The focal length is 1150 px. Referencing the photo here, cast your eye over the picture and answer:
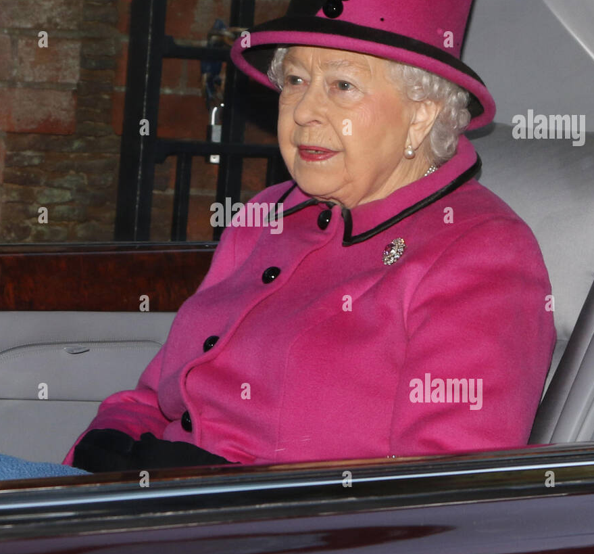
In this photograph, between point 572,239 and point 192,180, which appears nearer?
point 572,239

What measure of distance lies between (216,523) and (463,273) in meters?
0.64

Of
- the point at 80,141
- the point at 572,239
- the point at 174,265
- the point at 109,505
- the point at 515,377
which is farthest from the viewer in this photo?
the point at 80,141

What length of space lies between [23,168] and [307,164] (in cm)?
202

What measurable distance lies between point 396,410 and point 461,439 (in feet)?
0.35

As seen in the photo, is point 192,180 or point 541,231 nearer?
point 541,231

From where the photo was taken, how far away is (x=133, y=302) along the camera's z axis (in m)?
2.22

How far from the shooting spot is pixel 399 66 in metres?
1.64

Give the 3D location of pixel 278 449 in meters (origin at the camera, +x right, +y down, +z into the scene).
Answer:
(-0.03, 0.23, 1.54)

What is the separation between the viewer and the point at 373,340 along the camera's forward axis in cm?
153

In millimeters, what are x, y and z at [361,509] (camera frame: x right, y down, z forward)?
(55, 199, 998)

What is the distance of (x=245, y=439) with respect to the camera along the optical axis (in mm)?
1611

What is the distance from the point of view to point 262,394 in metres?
1.59

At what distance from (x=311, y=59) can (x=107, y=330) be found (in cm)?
77

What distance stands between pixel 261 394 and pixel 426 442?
0.29m

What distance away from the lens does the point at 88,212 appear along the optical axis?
3.63 meters

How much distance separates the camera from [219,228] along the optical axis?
145 inches

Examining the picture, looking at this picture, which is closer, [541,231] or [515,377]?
[515,377]

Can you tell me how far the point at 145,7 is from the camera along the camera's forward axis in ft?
11.7

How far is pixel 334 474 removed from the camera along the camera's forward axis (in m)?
1.04

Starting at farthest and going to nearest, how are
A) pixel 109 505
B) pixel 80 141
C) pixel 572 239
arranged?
pixel 80 141 → pixel 572 239 → pixel 109 505

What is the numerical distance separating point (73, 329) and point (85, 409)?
0.50 ft

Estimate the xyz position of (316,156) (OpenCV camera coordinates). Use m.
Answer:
(0.03, -0.17, 1.66)
